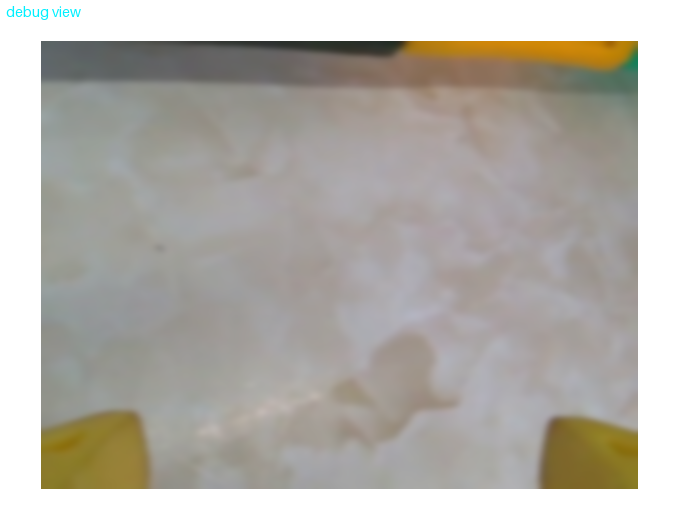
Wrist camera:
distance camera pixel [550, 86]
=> around 27.4 cm
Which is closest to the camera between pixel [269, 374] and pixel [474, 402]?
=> pixel [269, 374]
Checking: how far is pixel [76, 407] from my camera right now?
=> around 14.2 cm
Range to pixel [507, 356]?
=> around 21.6 cm
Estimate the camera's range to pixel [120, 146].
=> around 16.2 cm
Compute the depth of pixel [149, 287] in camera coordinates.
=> around 15.7 cm
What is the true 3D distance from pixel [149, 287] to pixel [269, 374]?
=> around 3.9 cm
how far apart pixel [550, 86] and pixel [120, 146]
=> around 19.5 cm
